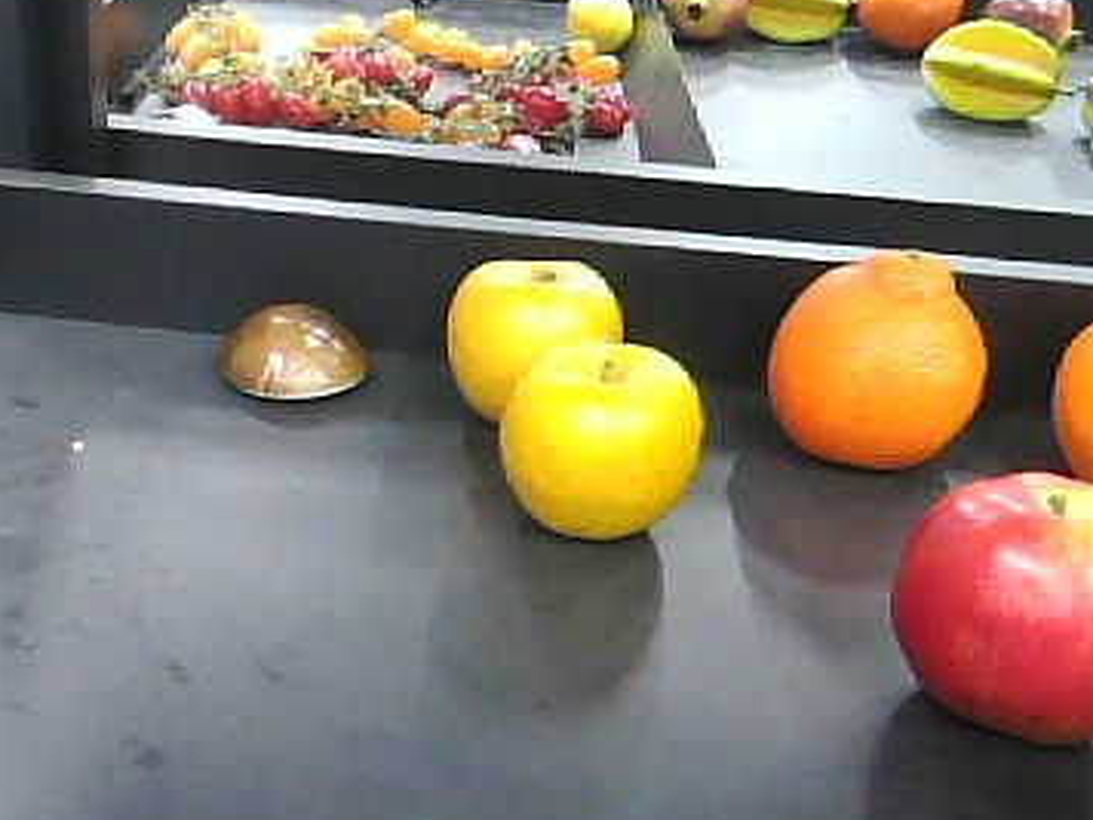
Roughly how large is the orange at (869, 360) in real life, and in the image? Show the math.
Physical size ≈ 9.6 cm
Opposite edges: (769, 360), (987, 360)
Size in pixels = 987 - 769 = 218 px
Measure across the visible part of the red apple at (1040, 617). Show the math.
Physical size ≈ 8.9 cm
Opposite edges: (1003, 728), (1085, 483)
Size in pixels = √((1085 - 1003)² + (728 - 483)²) = 258 px
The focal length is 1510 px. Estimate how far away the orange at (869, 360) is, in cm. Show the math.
Depth = focal length · physical size / size in pixels = 1510 · 9.6 / 218 = 66.5 cm
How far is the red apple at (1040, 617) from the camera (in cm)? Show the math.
Depth = focal length · physical size / size in pixels = 1510 · 8.9 / 258 = 52.1 cm
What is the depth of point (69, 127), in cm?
82.1
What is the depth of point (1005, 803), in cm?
50.8
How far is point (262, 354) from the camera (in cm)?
73.4
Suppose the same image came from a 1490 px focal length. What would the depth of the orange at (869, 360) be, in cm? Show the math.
Depth = focal length · physical size / size in pixels = 1490 · 9.6 / 218 = 65.6 cm
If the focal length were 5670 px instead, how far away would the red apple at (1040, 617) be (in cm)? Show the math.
Depth = focal length · physical size / size in pixels = 5670 · 8.9 / 258 = 195.6 cm
